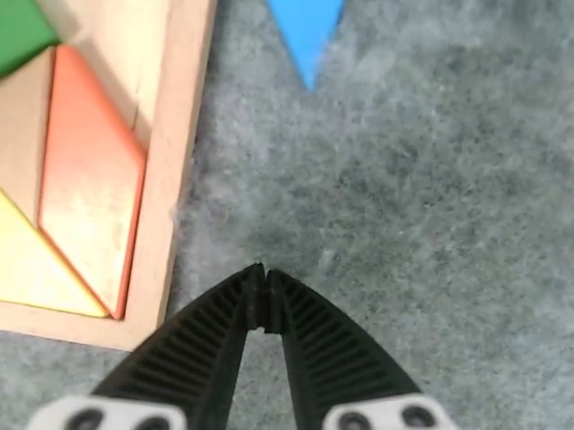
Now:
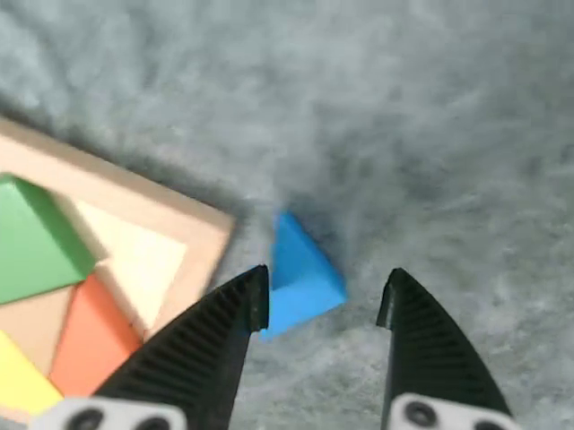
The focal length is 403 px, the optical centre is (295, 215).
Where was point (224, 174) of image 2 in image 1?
out of view
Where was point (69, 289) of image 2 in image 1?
[47, 56]
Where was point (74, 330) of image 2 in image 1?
[62, 126]
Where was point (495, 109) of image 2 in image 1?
out of view
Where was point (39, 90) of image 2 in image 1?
out of view
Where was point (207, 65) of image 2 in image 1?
out of view
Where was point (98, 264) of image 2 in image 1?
[77, 38]
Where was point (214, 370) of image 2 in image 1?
on the gripper
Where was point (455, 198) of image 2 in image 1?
out of view
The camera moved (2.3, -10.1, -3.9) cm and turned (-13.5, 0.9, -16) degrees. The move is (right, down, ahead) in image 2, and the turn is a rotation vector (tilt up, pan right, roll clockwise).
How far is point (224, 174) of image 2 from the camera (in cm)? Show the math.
In image 1: out of view, so can't triangulate
Depth by eye: about 11.5 cm
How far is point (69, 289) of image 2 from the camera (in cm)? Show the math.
In image 1: (47, 56)
Lens distortion: small
With the camera's turn undone = (47, 56) rotated by (13.5, -0.9, 16) degrees = (75, -148)
Parallax in y = -148 - 289 = -437 px
Pixels from centre = -148 - 215 = -363 px
Depth = (focal length * move down - pixels from centre * move ahead) / parallax = (403 * (-10.1) - (-363) * (-3.9)) / (-437) = (-4070.3 - 1415.7) / (-437) = -5486 / (-437) = 12.6 cm
